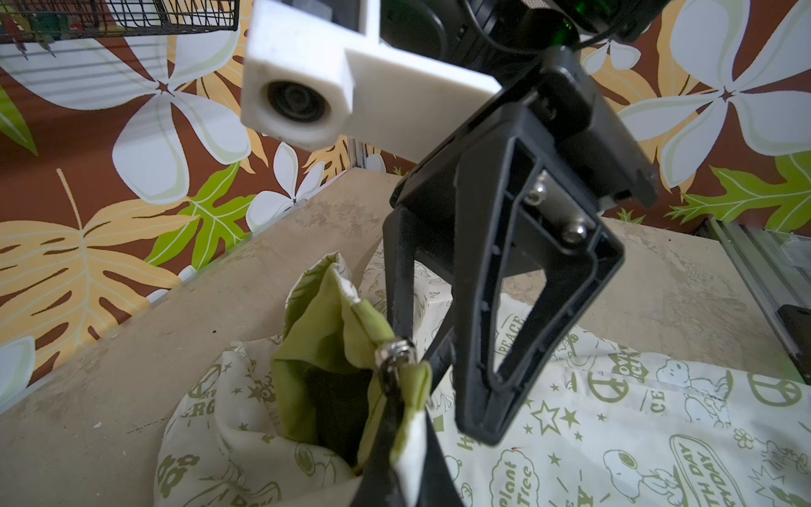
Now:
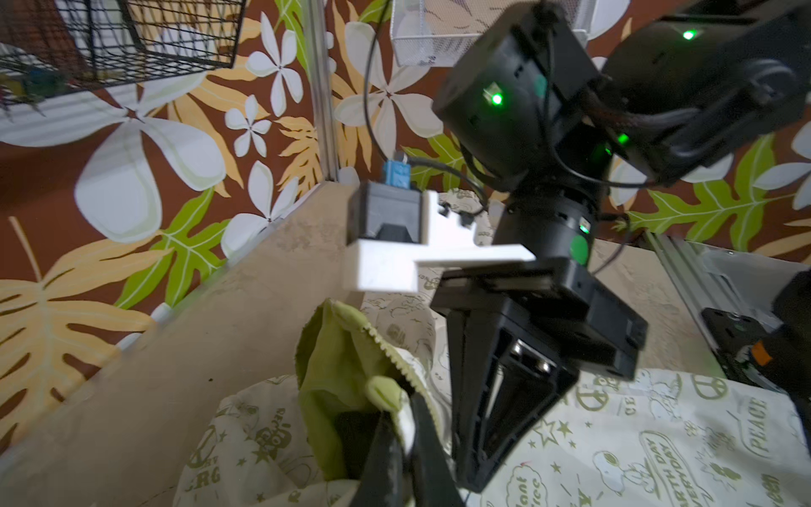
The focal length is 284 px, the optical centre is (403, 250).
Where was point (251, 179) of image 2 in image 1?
[276, 159]
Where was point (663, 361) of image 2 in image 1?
[715, 360]
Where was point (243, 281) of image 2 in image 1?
[259, 250]
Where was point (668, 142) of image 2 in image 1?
moved
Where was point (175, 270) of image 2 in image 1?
[201, 236]
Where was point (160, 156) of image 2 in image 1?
[188, 128]
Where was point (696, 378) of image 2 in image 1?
[754, 377]
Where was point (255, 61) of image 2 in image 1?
hidden
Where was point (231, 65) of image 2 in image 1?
[236, 27]
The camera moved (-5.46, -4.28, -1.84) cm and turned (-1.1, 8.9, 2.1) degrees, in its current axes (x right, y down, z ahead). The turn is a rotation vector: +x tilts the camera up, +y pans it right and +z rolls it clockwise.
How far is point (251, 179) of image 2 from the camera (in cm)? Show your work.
In image 1: (276, 159)
Lens distortion: small
With the camera's turn undone = (276, 159) rotated by (1.1, -8.9, -2.1) degrees = (214, 150)
Parallax in x = 214 - 251 = -37 px
Pixels from centre = 214 - 403 = -189 px
Depth = (focal length · move right - pixels from centre · move ahead) / parallax = (284 · (-5.46) - (-189) · (-1.84)) / (-37) = (-1550.64 - 347.76) / (-37) = -1898.4 / (-37) = 51.3 cm
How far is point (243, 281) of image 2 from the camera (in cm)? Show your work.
In image 1: (259, 250)
Lens distortion: small
With the camera's turn undone = (259, 250) rotated by (1.1, -8.9, -2.1) degrees = (198, 251)
Parallax in x = 198 - 243 = -45 px
Pixels from centre = 198 - 403 = -205 px
Depth = (focal length · move right - pixels from centre · move ahead) / parallax = (284 · (-5.46) - (-205) · (-1.84)) / (-45) = (-1550.64 - 377.2) / (-45) = -1927.84 / (-45) = 42.8 cm
